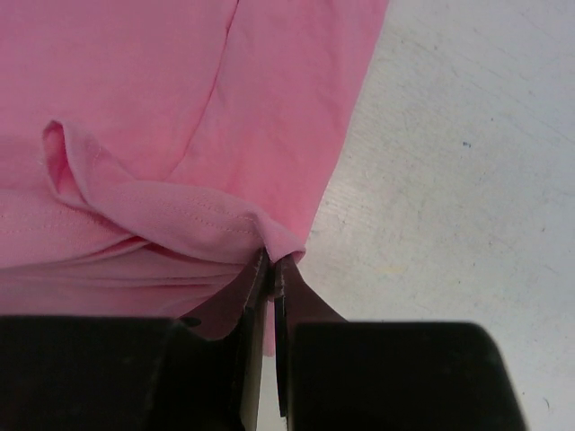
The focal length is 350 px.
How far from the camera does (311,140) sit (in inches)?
8.95

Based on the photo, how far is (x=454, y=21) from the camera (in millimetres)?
245

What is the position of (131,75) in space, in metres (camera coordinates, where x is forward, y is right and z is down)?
(0.205, -0.092, -0.085)

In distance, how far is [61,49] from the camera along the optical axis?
19.8 cm

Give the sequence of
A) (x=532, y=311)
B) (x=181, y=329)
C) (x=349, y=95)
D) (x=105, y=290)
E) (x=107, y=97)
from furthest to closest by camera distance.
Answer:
(x=532, y=311)
(x=349, y=95)
(x=107, y=97)
(x=105, y=290)
(x=181, y=329)

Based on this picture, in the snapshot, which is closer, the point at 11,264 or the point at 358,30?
the point at 11,264

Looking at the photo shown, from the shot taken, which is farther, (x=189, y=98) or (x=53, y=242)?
(x=189, y=98)

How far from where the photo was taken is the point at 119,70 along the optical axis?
8.02 inches

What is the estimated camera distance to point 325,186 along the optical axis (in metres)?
0.235

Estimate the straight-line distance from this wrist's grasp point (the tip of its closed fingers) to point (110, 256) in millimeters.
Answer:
73

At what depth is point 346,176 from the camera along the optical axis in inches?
9.49

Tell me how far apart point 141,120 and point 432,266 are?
0.222m

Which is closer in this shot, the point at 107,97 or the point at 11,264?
the point at 11,264

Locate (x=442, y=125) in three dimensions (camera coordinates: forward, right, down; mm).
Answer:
(251, 111, -69)

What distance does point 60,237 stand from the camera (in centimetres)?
15.2

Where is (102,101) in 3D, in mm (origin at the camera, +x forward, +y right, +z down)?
(204, -108, -70)

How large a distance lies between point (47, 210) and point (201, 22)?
137 millimetres

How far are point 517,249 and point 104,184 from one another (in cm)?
28.8

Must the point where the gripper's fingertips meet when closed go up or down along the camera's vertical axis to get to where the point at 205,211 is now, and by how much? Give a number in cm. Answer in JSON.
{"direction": "up", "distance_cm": 2.0}

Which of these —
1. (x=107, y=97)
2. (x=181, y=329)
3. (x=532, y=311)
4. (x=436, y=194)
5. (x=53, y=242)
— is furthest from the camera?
(x=532, y=311)

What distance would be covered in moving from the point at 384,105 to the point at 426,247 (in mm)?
106

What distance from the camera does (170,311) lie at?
0.179 meters

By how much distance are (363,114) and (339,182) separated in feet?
0.162

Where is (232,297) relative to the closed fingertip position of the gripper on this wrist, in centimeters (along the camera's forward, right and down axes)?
(-5.5, -0.9, 0.4)

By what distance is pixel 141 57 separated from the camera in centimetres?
20.5

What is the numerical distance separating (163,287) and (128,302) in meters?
0.024

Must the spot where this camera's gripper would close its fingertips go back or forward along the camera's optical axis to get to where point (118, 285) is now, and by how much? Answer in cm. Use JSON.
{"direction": "forward", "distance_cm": 1.9}
